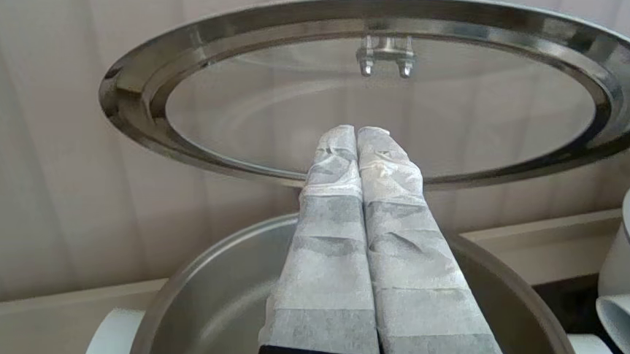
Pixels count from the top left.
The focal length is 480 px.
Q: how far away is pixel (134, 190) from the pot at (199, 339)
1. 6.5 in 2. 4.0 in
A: 1. 6.5 in
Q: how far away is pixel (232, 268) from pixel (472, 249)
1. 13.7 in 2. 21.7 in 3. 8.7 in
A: 3. 8.7 in
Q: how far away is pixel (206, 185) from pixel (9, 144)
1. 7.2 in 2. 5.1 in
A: 1. 7.2 in
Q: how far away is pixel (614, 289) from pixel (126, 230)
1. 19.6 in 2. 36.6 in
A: 1. 19.6 in
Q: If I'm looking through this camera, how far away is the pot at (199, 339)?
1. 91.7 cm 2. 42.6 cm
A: 2. 42.6 cm
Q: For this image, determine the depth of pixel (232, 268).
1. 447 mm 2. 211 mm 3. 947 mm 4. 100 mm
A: 1. 447 mm
